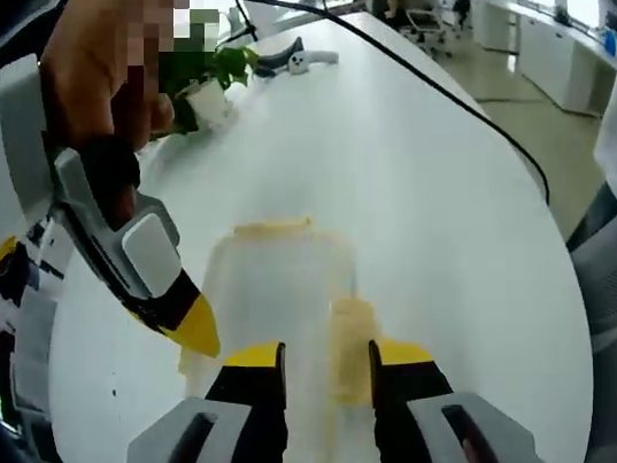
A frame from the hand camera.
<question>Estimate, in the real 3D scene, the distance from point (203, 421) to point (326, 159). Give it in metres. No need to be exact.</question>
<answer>0.31 metres</answer>
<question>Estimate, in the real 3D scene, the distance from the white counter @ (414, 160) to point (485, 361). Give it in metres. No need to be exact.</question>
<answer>0.23 metres</answer>
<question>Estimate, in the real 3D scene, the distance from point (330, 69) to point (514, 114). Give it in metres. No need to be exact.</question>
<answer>1.79 metres</answer>
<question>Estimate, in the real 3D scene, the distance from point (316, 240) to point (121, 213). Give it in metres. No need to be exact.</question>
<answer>0.19 metres</answer>
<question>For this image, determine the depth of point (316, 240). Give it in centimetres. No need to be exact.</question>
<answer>25 centimetres</answer>
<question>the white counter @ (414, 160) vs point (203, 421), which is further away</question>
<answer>the white counter @ (414, 160)</answer>
